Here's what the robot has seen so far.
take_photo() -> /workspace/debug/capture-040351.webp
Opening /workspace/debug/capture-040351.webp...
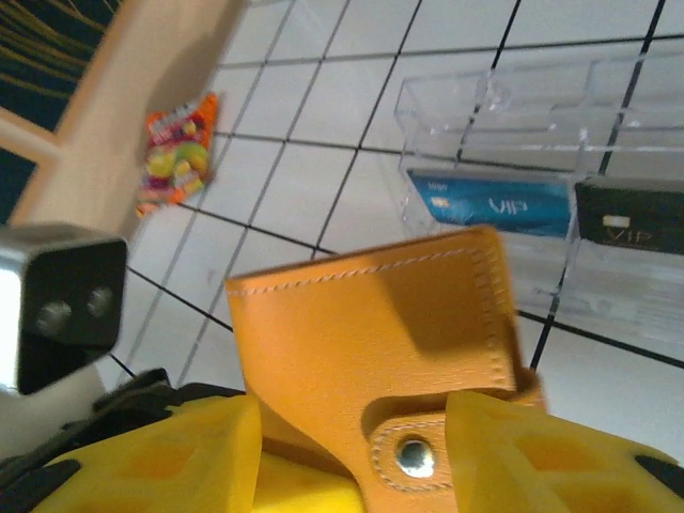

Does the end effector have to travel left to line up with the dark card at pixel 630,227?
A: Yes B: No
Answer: B: No
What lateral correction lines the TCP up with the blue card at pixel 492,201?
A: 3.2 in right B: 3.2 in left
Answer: A: 3.2 in right
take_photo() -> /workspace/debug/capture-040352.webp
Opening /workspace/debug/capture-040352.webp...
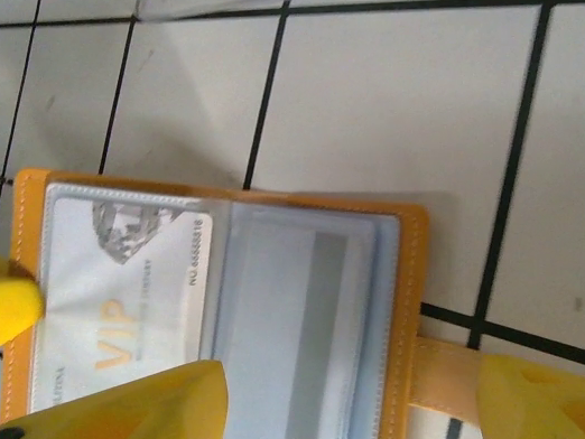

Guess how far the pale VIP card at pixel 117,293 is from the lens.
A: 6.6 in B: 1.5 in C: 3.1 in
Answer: A: 6.6 in
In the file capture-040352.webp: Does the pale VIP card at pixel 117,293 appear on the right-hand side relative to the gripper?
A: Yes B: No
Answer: B: No
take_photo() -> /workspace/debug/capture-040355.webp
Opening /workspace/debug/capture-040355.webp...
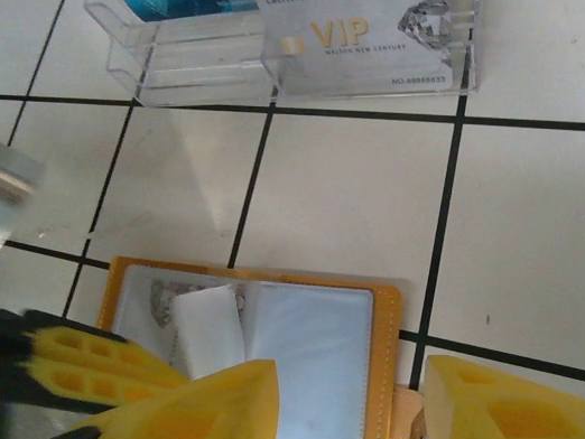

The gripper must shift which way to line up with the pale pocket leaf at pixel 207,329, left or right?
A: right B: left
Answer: B: left
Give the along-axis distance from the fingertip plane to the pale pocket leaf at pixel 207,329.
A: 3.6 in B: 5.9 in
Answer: A: 3.6 in
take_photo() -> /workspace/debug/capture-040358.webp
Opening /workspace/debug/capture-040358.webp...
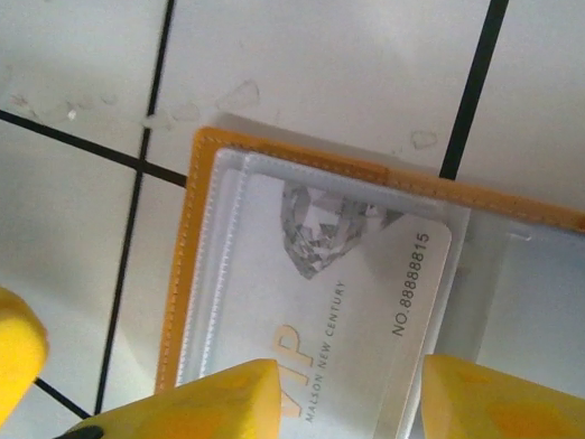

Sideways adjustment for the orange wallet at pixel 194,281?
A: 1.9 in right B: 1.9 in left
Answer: B: 1.9 in left
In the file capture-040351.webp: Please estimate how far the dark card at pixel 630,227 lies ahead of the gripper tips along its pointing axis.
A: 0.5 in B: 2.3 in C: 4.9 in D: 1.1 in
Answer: C: 4.9 in
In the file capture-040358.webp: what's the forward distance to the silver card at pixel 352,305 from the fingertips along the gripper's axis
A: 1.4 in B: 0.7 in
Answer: B: 0.7 in
